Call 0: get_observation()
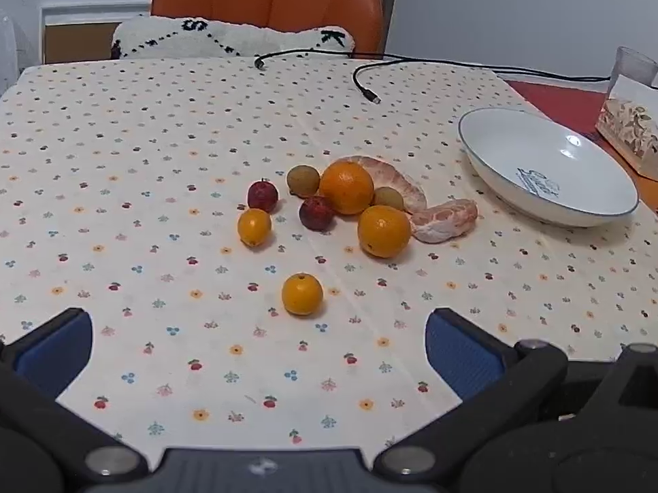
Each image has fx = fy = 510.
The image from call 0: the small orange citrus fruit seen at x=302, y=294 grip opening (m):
0.026
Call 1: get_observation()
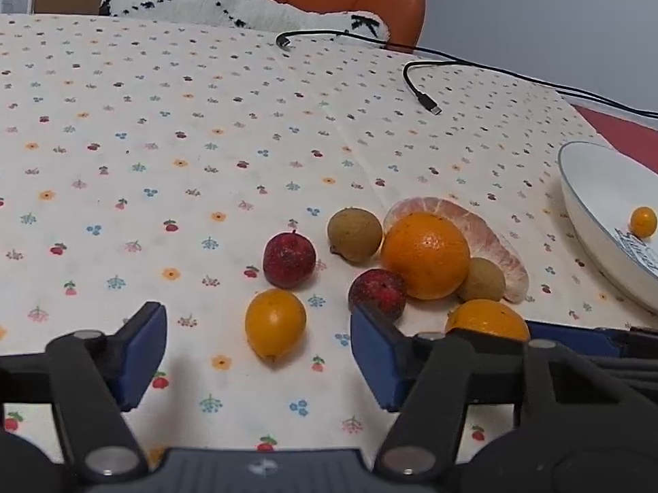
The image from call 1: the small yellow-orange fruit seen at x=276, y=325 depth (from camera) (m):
0.187
